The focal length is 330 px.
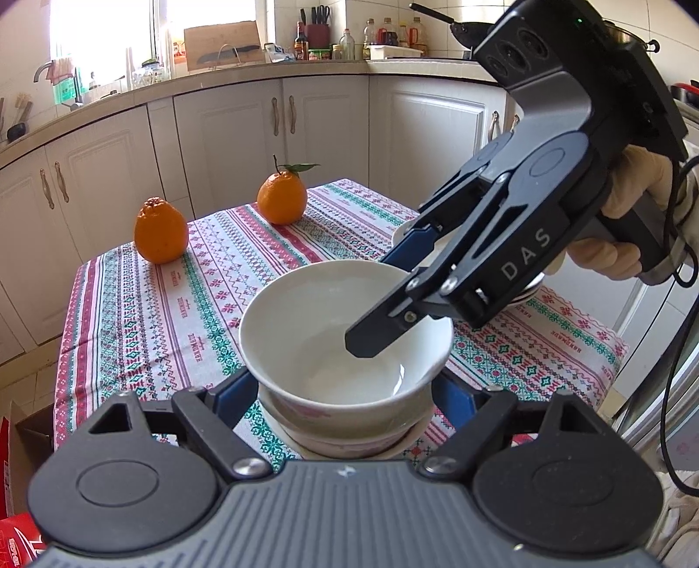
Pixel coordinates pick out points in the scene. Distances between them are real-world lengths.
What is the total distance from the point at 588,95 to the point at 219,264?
0.422 m

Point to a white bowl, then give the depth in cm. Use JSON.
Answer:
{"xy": [332, 341], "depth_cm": 20.6}

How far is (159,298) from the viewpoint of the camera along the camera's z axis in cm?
35.1

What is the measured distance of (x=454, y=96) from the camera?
2.704 ft

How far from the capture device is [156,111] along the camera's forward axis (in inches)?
30.38

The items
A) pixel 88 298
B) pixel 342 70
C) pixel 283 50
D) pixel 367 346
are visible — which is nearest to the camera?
pixel 367 346

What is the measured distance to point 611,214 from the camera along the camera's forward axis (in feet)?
0.341

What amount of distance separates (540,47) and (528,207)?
0.253 feet

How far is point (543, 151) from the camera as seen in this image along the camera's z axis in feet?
0.347

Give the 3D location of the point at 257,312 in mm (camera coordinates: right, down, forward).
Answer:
(-49, 10, 177)

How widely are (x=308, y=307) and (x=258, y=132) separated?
40.60 inches

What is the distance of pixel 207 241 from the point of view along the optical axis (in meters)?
0.464

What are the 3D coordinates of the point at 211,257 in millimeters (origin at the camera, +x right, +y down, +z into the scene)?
(-186, -52, 424)

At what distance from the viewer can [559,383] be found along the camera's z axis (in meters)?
0.242

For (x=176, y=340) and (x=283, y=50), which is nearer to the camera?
(x=176, y=340)

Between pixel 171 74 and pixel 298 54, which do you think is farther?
pixel 298 54

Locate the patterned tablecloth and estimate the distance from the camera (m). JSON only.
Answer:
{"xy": [153, 332], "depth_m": 0.306}

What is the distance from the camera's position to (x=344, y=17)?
1084mm

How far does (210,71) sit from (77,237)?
0.694 metres
